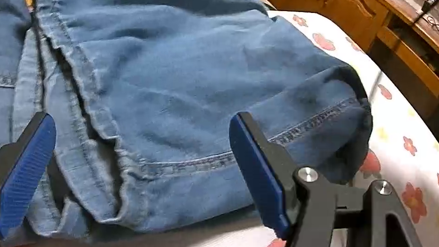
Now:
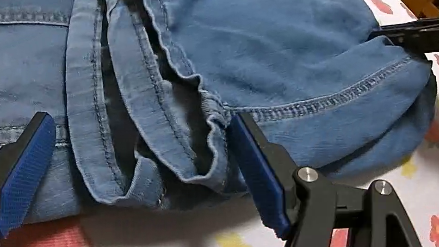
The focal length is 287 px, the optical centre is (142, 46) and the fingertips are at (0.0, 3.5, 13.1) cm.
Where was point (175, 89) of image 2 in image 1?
[100, 147]
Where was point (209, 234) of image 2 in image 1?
out of view
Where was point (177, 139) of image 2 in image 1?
[99, 187]
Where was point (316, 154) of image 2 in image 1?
[228, 201]
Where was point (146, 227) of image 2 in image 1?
out of view
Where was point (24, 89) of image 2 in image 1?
out of view
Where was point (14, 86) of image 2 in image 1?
out of view
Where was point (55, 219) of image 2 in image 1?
out of view
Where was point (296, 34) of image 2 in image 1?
[222, 86]
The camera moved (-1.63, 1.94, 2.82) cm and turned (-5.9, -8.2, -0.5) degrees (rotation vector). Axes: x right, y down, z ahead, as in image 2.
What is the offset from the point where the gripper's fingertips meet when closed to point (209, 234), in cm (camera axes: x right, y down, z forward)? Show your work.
Same point in image 1: out of view, so can't triangulate
Depth ≈ 11.5 cm
Right of the camera ≈ 3.3 cm
Down from the camera ≈ 9.1 cm
From the fingertips = (right, down, depth) − fingertips = (3.3, 9.1, 11.5) − (0.0, 3.5, 13.1) = (3.3, 5.6, -1.6) cm
Between the fingers? no
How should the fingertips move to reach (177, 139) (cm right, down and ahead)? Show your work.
Same point in image 1: (99, 187)
Lens distortion: too large to triangulate
Depth ≈ 10.5 cm
Right of the camera = (x − centre x) × depth ÷ focal length = (177 − 142) × 10.5 ÷ 287 = 1.3 cm
Down from the camera = (y − centre y) × depth ÷ focal length = (139 − 46) × 10.5 ÷ 287 = 3.4 cm
From the fingertips = (right, down, depth) − fingertips = (1.3, 3.4, 10.5) − (0.0, 3.5, 13.1) = (1.3, -0.1, -2.6) cm
Between the fingers? yes
